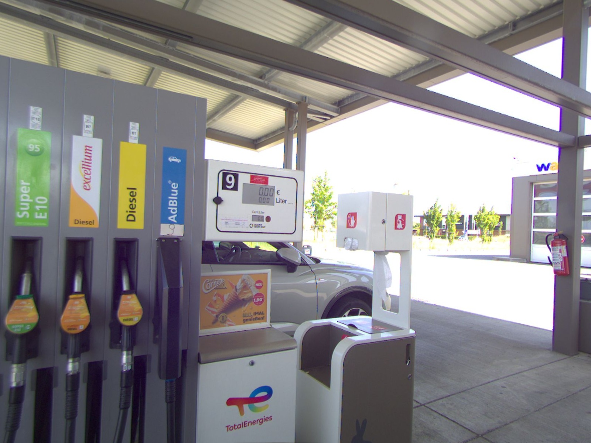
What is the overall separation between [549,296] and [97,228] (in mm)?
5185

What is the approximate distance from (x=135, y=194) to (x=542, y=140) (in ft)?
15.7

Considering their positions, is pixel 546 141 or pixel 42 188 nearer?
pixel 42 188

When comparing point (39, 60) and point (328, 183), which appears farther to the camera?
point (328, 183)

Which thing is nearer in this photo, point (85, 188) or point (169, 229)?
point (85, 188)

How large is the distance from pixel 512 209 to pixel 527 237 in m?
1.37

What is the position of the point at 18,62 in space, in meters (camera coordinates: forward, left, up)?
(1.16, 0.91, 0.50)

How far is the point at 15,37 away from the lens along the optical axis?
1248 mm

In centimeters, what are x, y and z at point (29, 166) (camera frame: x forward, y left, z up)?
(129, 97, 19)

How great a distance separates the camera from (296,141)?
9.93 meters

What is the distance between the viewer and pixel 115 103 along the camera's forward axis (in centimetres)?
129

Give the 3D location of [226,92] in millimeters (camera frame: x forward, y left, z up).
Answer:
(1775, 342, 606)

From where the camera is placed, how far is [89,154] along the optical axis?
4.15 feet

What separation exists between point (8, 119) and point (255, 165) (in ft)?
2.85

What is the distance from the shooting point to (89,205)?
54.5 inches

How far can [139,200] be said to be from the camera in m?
1.37

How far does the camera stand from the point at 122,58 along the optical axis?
4.39 feet

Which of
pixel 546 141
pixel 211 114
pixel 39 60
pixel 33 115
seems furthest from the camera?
pixel 546 141

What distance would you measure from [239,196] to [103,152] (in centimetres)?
66

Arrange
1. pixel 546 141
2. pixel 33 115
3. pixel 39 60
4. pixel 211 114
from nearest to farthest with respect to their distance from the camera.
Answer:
pixel 33 115
pixel 39 60
pixel 211 114
pixel 546 141

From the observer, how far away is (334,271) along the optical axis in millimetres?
3774

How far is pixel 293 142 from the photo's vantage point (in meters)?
9.98

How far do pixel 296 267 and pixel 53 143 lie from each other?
8.75 feet
